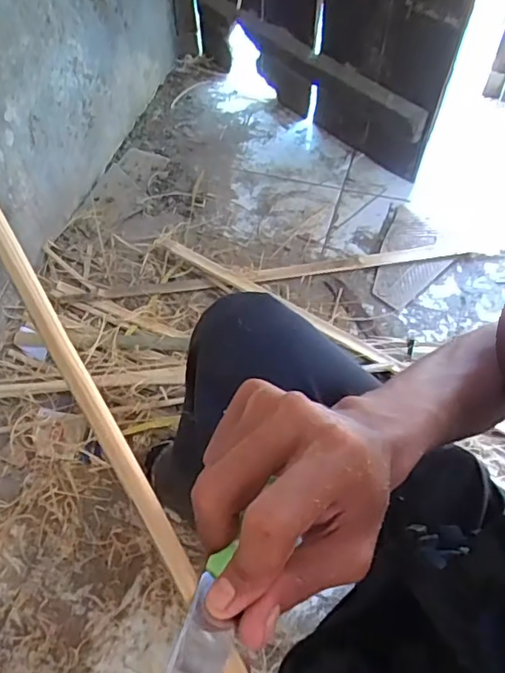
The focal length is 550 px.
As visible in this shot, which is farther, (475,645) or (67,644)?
(67,644)

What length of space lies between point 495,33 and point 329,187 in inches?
22.88

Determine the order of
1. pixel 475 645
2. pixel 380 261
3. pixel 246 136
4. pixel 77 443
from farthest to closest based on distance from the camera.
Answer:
pixel 246 136, pixel 380 261, pixel 77 443, pixel 475 645

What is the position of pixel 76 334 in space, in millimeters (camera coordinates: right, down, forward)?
(-372, -5, 1126)

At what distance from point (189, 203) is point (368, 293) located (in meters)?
0.505

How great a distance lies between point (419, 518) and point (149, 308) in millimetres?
778

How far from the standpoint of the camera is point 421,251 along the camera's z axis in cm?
130.6

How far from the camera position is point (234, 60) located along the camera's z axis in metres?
1.698

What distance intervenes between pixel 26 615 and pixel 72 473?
9.27 inches

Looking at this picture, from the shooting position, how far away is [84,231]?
1.325 m

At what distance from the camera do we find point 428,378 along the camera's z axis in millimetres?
412

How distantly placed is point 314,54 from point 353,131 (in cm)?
21.9

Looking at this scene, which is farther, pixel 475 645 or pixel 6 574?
pixel 6 574

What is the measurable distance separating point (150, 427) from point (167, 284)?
35.1cm

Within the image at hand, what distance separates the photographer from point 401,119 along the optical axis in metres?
1.400

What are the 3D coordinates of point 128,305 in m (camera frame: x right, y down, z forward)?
(-0.275, -0.070, 1.187)

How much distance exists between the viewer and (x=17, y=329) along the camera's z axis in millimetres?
1161

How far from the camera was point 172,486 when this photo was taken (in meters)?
0.923

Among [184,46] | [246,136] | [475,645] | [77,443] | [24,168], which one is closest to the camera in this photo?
[475,645]

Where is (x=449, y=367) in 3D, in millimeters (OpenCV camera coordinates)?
(145, 22, 436)

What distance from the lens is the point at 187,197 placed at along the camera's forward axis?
1.410 m

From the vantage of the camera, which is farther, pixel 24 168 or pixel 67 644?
pixel 24 168

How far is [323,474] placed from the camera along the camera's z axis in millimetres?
222
